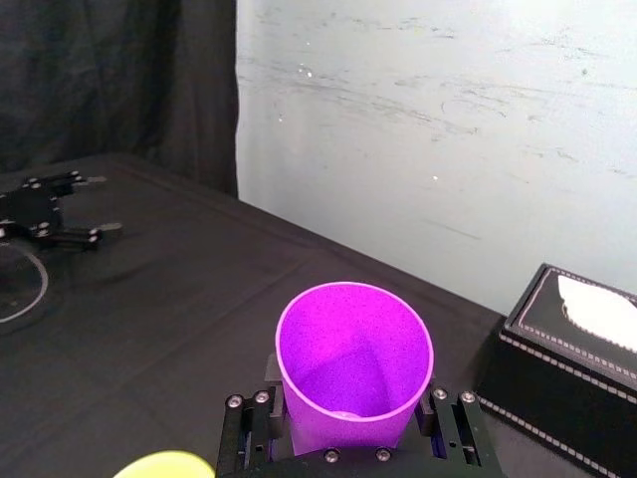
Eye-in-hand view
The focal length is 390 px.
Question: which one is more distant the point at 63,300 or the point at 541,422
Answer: The point at 63,300

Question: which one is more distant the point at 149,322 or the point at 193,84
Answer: The point at 193,84

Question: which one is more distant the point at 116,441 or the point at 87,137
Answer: The point at 87,137

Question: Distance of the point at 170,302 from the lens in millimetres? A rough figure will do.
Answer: 446 mm

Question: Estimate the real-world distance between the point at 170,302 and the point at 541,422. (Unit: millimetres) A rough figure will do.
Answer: 383 mm

